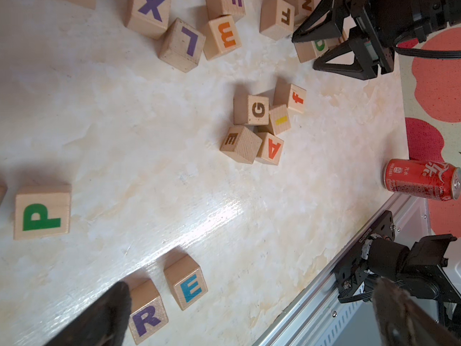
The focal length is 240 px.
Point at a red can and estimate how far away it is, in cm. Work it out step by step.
Pixel: (427, 179)
Edge pixels: (419, 196), (425, 161)
Apparent size = sqrt((425 - 419)^2 + (196 - 161)^2) = 36 px
Physical size ≈ 6.2 cm
Depth = focal length * physical size / apparent size = 240 * 6.2 / 36 = 41.3 cm
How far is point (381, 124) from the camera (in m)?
0.486
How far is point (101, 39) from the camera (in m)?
0.203
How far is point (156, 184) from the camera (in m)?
0.235
